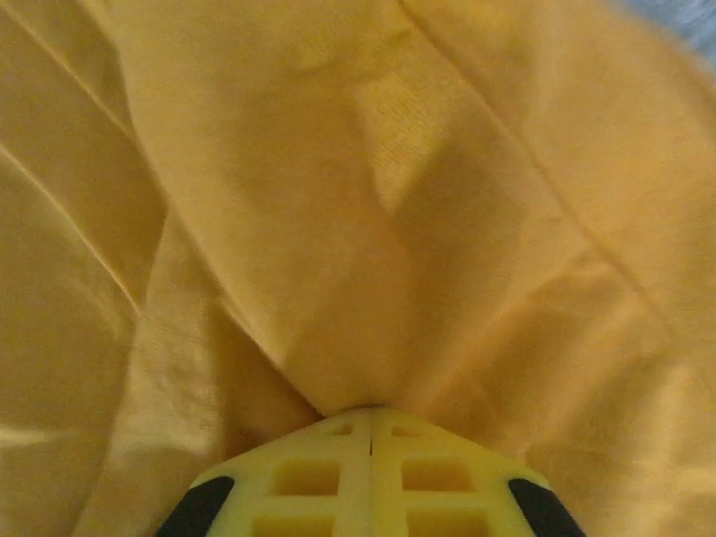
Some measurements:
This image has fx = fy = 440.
The surface at (x=251, y=84) has a depth from the camera of 81 millimetres.
Of the surface at (x=573, y=298) and the surface at (x=49, y=225), the shallower in depth is the surface at (x=49, y=225).
The orange cloth located at (x=369, y=225) has a depth from the camera of 89 millimetres.
From the orange cloth located at (x=369, y=225) to the surface at (x=251, y=84) it is 34 millimetres.
The surface at (x=592, y=412) has a depth from the camera of 104 millimetres.
In this image, the depth of the surface at (x=329, y=493) is roughly 70 millimetres.
The surface at (x=505, y=36) appears at a camera distance of 87 millimetres.
